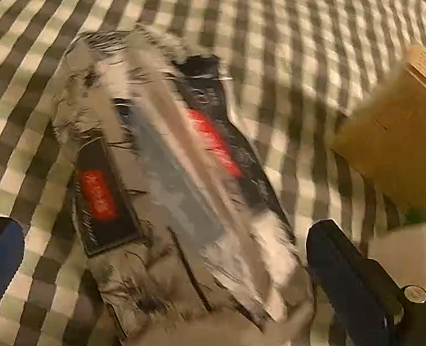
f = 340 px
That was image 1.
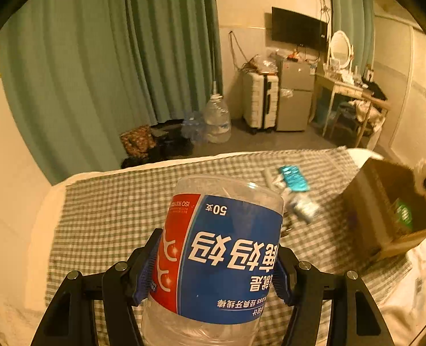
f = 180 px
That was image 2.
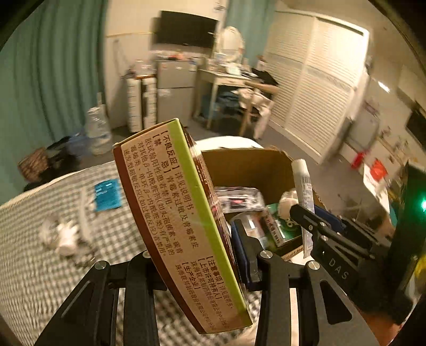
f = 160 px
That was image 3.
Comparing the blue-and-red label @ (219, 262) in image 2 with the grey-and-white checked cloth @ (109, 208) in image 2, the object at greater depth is the grey-and-white checked cloth.
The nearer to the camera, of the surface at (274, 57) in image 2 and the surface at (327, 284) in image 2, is the surface at (327, 284) in image 2.
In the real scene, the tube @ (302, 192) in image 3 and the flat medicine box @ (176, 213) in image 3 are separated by 138 millimeters, point to point.
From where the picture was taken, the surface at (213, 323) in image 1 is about 96 millimeters away.
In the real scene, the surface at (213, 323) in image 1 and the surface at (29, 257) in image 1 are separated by 72 millimeters, point to point.
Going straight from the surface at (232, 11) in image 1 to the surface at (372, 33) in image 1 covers 122 millimeters.
